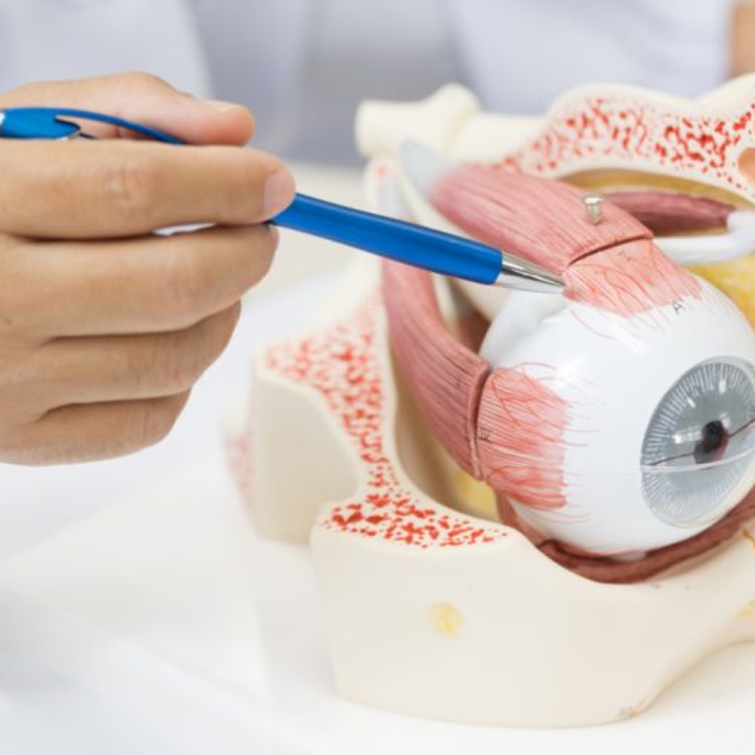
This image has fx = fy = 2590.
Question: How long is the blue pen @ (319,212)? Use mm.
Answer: 136 millimeters, roughly.

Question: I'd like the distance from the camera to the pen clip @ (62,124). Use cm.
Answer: It's about 59.5 centimeters away.

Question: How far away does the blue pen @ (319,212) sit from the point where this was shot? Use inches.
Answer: The blue pen @ (319,212) sits about 23.5 inches away.

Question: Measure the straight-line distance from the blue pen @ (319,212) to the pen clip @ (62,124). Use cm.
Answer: Just about 6.2 centimeters.

